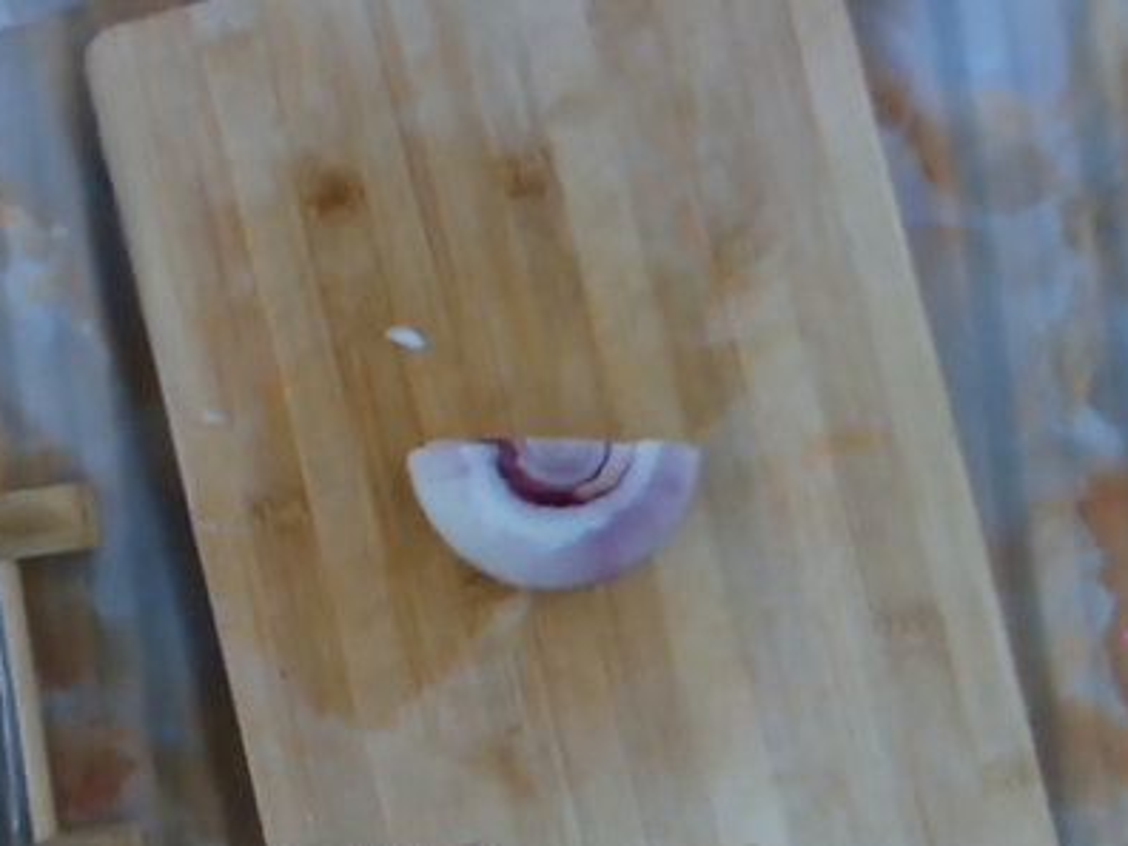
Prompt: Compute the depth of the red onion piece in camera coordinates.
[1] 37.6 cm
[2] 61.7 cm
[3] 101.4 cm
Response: 1

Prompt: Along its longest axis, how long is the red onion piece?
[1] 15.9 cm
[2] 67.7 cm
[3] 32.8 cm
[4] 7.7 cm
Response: 4

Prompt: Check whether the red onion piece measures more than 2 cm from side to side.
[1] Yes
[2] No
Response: 1

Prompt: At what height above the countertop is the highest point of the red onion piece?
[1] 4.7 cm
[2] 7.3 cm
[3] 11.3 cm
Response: 1

